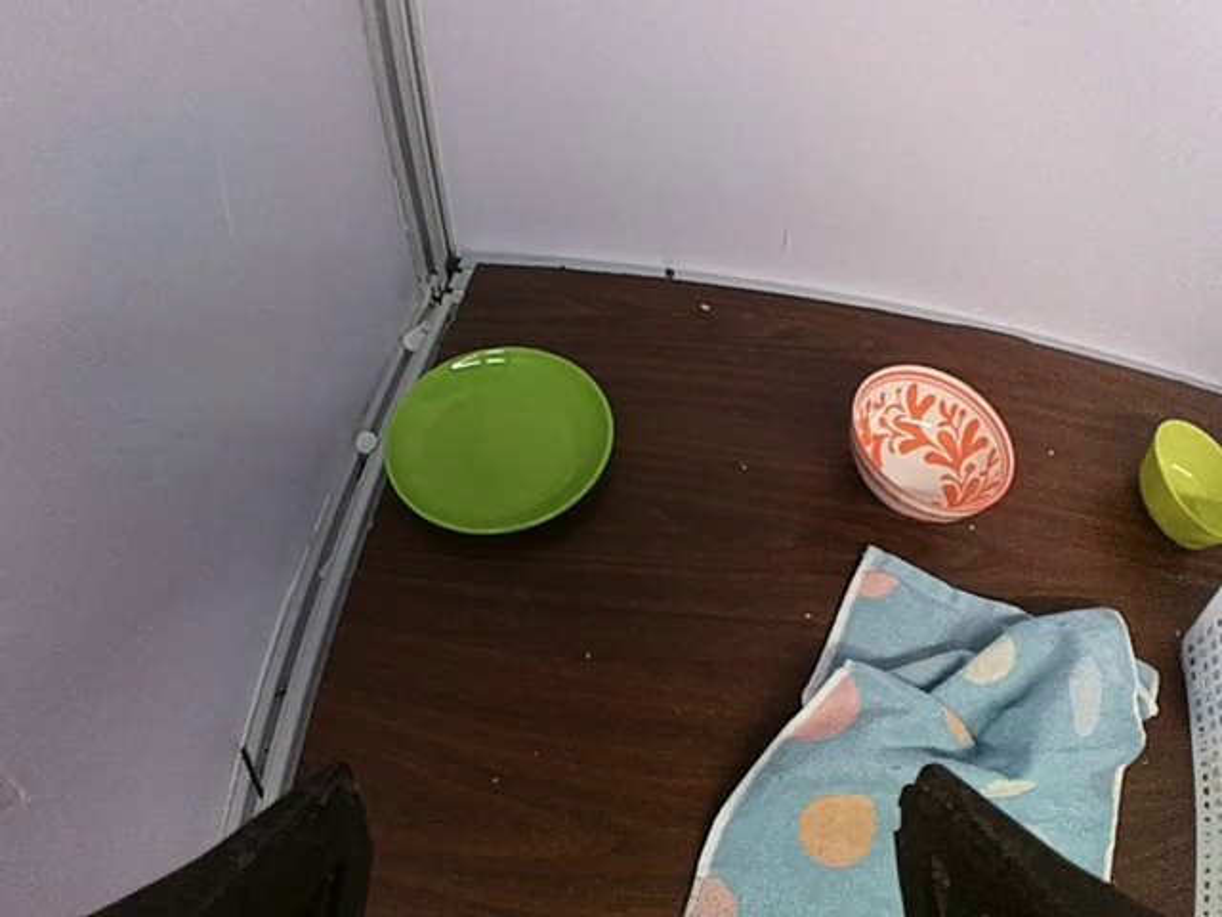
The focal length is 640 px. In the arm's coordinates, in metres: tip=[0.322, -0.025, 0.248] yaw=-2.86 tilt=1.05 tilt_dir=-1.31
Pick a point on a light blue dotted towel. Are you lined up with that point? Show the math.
Light blue dotted towel: pixel (1028, 705)
Where the gripper would land if it went straight down: (614, 861)
Error right in the image ≈ 0.224 m
Error up in the image ≈ 0.061 m
Image right, in the arm's axes = (cos(yaw), sin(yaw)) = (cos(-2.86), sin(-2.86)) = (-0.961, -0.278)
Image up, in the arm's axes = (-sin(yaw), cos(yaw)) = (0.278, -0.961)
Move = error right · image right + error up · image up = 0.224 · (-0.961, -0.278) + 0.061 · (0.278, -0.961) = (-0.198, -0.121) m
Goal = tip + move = (0.322, -0.025) + (-0.198, -0.121) = (0.124, -0.146) m
Distance to move = √((-0.198)² + (-0.121)²) = 0.232 m
Lined up (within 0.02 m)? 0.232 ≥ 0.02, so no
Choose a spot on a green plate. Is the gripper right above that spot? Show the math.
Green plate: pixel (499, 440)
Where the gripper would land if it went straight down: (614, 861)
Error right in the image ≈ -0.082 m
Error up in the image ≈ 0.257 m
Image right, in the arm's axes = (cos(yaw), sin(yaw)) = (cos(-2.86), sin(-2.86)) = (-0.961, -0.278)
Image up, in the arm's axes = (-sin(yaw), cos(yaw)) = (0.278, -0.961)
Move = error right · image right + error up · image up = -0.082 · (-0.961, -0.278) + 0.257 · (0.278, -0.961) = (0.150, -0.224) m
Goal = tip + move = (0.322, -0.025) + (0.150, -0.224) = (0.472, -0.249) m
Distance to move = √(0.150² + (-0.224)²) = 0.270 m
Lined up (within 0.02 m)? 0.270 ≥ 0.02, so no
